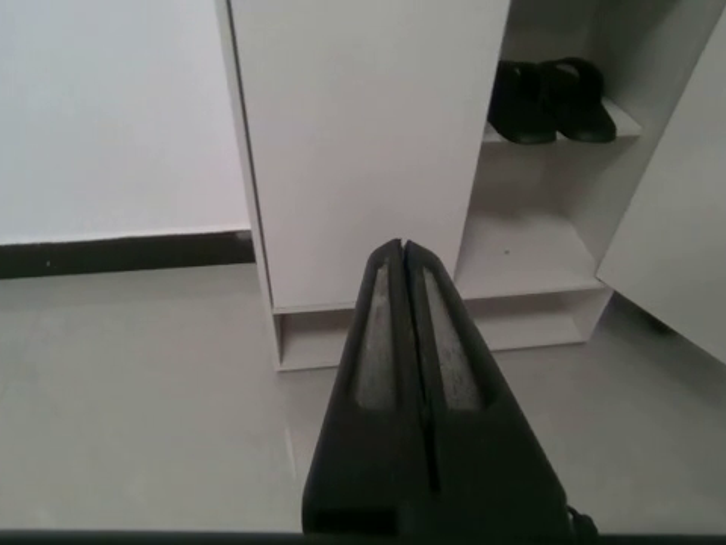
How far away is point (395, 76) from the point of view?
1.608 feet

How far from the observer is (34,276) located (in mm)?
935

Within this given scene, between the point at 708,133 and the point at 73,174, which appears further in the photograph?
the point at 73,174

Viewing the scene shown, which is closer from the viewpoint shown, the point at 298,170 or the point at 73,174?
the point at 298,170

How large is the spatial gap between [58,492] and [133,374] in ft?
0.639

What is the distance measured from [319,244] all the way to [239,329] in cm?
33.3

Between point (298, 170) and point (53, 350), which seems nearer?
point (298, 170)

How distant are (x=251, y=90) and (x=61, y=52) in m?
0.424

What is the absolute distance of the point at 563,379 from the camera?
32.78 inches

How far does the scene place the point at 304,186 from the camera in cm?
55.6

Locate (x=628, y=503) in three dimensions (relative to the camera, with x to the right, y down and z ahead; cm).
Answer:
(37.9, 32.9, 70.2)

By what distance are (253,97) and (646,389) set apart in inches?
30.25

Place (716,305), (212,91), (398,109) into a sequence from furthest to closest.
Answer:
(212,91), (716,305), (398,109)

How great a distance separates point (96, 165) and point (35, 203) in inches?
5.47

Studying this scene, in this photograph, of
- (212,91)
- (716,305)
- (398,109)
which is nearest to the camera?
(398,109)

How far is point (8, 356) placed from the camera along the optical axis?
0.828m

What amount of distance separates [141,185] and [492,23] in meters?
0.643

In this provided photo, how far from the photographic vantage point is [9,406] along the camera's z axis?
76.4 cm

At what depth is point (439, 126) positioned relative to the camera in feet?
1.758

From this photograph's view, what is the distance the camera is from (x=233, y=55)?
0.441 metres

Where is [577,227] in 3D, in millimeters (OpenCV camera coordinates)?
(367, -77, 854)

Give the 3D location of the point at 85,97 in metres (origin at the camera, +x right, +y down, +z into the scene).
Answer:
(-0.419, -0.264, 0.751)

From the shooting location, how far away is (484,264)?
79.8 cm
